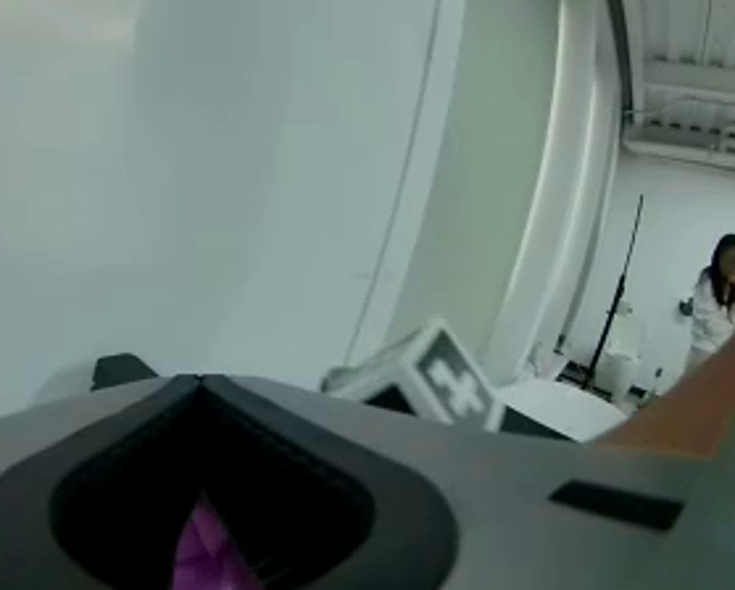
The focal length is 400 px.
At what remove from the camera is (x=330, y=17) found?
38.2 cm

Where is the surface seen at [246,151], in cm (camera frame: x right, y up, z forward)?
(-11.0, 13.7, 35.4)

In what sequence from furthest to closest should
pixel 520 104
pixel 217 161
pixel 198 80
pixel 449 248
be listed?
pixel 520 104 > pixel 449 248 > pixel 217 161 > pixel 198 80

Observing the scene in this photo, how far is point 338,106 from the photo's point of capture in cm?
43.8

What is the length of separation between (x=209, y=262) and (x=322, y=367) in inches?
11.26

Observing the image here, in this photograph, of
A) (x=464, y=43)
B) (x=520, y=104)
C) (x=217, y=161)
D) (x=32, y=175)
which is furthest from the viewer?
(x=520, y=104)

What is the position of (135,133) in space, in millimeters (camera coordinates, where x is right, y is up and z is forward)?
(-176, 124, 255)

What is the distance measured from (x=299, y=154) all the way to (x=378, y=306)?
12.50 inches

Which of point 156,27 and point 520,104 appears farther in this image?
point 520,104

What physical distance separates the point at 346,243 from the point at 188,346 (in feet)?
0.818

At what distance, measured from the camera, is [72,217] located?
23.9 cm

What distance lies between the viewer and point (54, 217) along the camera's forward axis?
0.746 feet

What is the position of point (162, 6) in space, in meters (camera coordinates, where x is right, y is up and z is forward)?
(-0.147, 0.228, 0.229)

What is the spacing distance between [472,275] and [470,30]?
857 millimetres

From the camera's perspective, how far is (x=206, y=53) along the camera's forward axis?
11.00 inches

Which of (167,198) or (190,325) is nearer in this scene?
(167,198)

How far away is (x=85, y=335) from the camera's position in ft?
0.942

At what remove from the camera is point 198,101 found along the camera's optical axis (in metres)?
0.291

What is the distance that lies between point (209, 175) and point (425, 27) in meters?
0.431

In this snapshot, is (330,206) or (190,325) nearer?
(190,325)

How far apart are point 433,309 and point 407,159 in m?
0.826

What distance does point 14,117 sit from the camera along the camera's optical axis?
175mm

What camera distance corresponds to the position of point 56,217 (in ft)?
0.751
